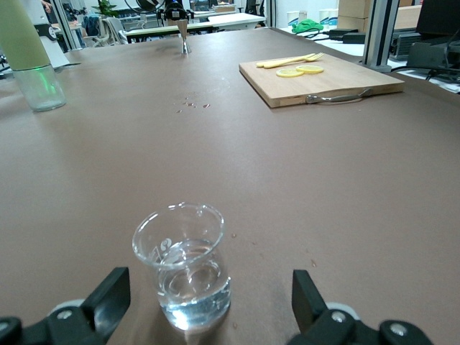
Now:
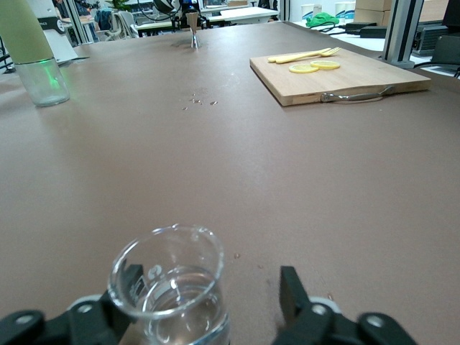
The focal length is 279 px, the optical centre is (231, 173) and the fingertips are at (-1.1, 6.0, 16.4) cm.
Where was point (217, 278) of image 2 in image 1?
[217, 242]
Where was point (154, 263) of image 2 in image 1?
[165, 236]
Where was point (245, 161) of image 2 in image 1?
[238, 157]
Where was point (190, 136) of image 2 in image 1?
[185, 136]
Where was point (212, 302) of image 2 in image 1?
[214, 268]
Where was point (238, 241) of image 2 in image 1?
[234, 224]
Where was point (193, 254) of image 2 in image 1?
[198, 228]
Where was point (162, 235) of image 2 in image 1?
[172, 212]
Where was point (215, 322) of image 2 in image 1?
[216, 284]
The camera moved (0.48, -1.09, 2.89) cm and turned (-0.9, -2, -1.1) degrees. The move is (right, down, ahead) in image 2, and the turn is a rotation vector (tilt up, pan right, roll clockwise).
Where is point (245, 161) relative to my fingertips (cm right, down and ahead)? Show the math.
In image 1: (238, 157)
Lens distortion: small
Without the rotation = (238, 157) rotated by (0.9, 2, 1.1) degrees = (248, 153)
Parallax in y = 153 - 161 = -8 px, too small to triangulate
Depth ≈ 29.7 cm
Right of the camera = (x - centre x) × depth / focal length = (245 - 231) × 29.7 / 279 = 1.5 cm
Down from the camera = (y - centre y) × depth / focal length = (161 - 173) × 29.7 / 279 = -1.3 cm
From the fingertips = (right, down, depth) - fingertips = (1.5, -1.3, 29.7) - (-1.1, 6.0, 16.4) = (2.6, -7.3, 13.3) cm
Between the fingers? no
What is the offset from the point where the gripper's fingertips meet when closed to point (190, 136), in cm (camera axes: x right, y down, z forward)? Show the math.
In image 1: (185, 136)
Lens distortion: small
Without the rotation = (185, 136) rotated by (0.9, 2, 1.1) degrees = (196, 131)
Parallax in x = 196 - 190 = 6 px, too small to triangulate
Depth ≈ 36.6 cm
Right of the camera = (x - centre x) × depth / focal length = (190 - 231) × 36.6 / 279 = -5.4 cm
Down from the camera = (y - centre y) × depth / focal length = (136 - 173) × 36.6 / 279 = -4.9 cm
From the fingertips = (right, down, depth) - fingertips = (-5.4, -4.9, 36.6) - (-1.1, 6.0, 16.4) = (-4.3, -10.9, 20.2) cm
Between the fingers? no
